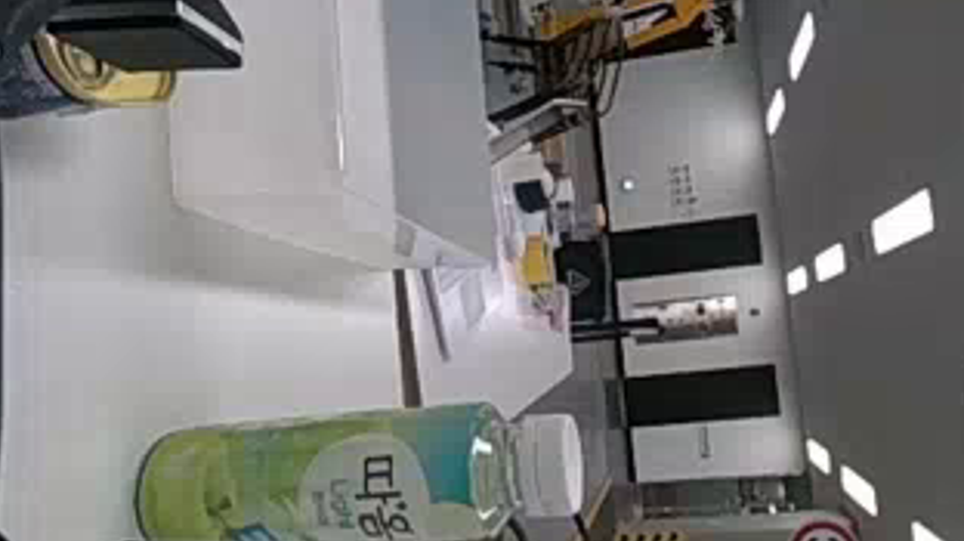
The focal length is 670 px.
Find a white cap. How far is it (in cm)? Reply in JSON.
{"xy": [551, 459], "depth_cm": 25.3}
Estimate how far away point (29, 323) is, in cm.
23.5
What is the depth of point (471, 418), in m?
0.26
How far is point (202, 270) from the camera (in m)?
0.33
